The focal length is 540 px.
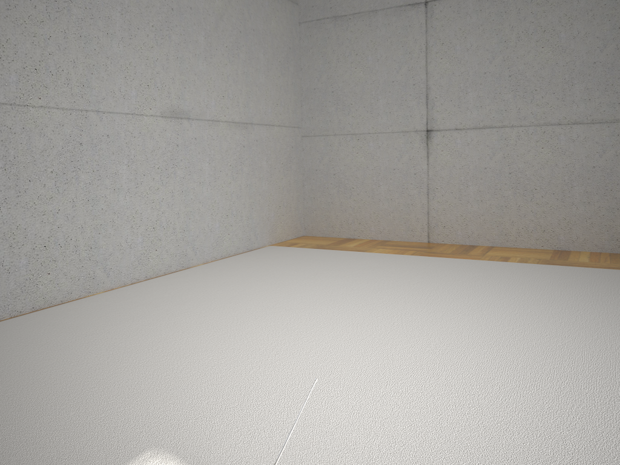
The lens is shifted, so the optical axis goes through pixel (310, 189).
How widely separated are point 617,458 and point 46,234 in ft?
9.81

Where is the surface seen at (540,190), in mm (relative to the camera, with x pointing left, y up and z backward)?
(-2035, -7, -4717)

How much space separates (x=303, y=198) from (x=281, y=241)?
623mm

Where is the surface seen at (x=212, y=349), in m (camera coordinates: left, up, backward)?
(0.44, -0.72, -2.41)

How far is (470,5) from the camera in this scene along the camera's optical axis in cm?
490

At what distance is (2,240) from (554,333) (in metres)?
2.90

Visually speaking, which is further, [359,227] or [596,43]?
[359,227]

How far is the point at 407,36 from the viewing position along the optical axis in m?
5.21

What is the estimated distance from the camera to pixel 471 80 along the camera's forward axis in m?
4.95

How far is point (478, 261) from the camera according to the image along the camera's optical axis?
4.26 m

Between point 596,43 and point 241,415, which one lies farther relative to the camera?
point 596,43

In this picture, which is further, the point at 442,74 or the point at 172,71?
the point at 442,74

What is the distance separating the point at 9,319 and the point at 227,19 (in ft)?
9.73

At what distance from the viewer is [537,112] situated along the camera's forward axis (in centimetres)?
469

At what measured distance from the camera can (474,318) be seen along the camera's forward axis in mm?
2780

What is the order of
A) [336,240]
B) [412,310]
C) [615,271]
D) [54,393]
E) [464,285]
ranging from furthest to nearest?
1. [336,240]
2. [615,271]
3. [464,285]
4. [412,310]
5. [54,393]

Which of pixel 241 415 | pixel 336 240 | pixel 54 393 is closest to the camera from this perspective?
pixel 241 415

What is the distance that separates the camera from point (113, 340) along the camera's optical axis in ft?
8.40

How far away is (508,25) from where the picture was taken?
4758mm

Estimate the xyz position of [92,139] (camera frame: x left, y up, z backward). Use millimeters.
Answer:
(1405, 324, -3455)

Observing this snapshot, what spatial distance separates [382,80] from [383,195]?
3.79ft

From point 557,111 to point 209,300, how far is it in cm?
334

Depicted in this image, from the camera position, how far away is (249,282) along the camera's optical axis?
3710mm
